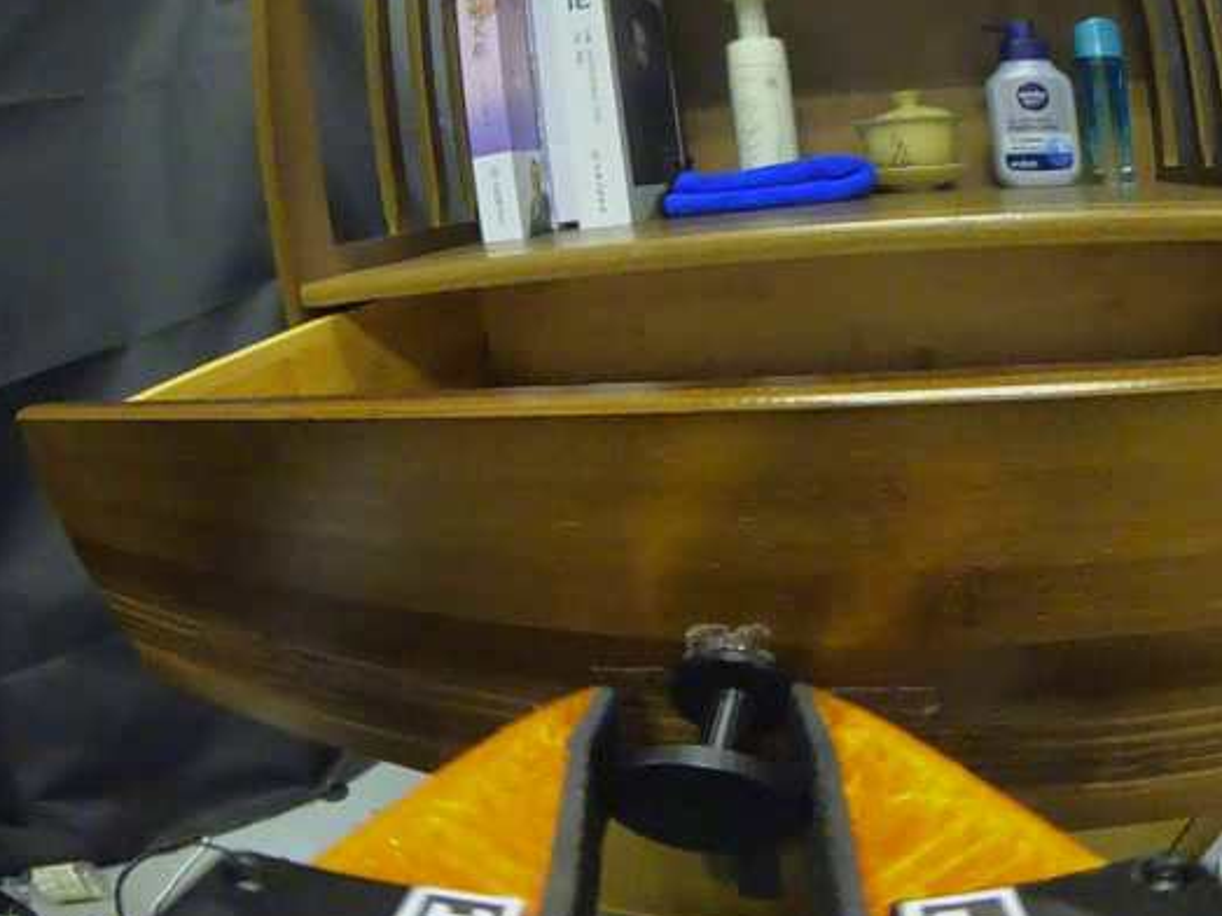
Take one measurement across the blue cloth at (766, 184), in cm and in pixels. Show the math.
Real size ≈ 13.5 cm
Edges: (665, 195), (872, 173)
Apparent size = √((872 − 665)² + (195 − 173)²) = 208 px
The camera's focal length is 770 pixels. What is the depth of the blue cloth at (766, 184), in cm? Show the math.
Distance = focal length × real size ÷ apparent size = 770 × 13.5 ÷ 208 = 50.0 cm
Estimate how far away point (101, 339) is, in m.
0.674
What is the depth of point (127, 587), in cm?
20.4
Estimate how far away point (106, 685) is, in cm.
66.2
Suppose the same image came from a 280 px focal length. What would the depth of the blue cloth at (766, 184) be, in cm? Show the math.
Distance = focal length × real size ÷ apparent size = 280 × 13.5 ÷ 208 = 18.2 cm
